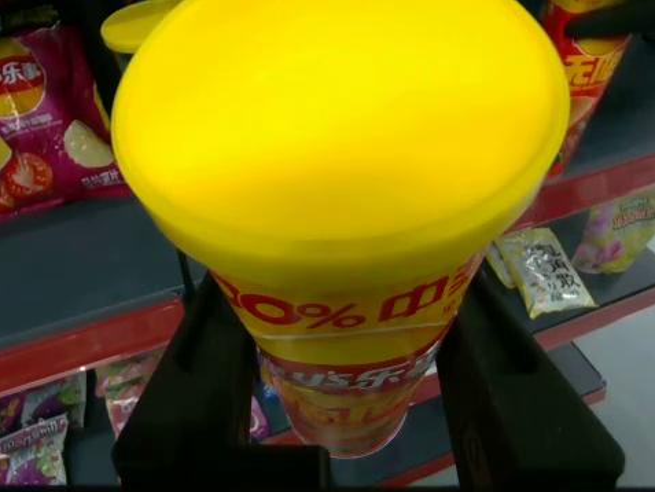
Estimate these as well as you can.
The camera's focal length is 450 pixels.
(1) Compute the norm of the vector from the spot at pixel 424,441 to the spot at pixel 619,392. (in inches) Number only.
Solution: 25.1
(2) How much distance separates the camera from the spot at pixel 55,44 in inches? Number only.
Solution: 17.7
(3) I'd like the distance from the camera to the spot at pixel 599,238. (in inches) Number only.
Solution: 34.1
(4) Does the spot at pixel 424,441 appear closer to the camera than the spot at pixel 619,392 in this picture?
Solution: Yes
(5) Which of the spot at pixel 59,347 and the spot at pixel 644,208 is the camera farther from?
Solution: spot at pixel 644,208
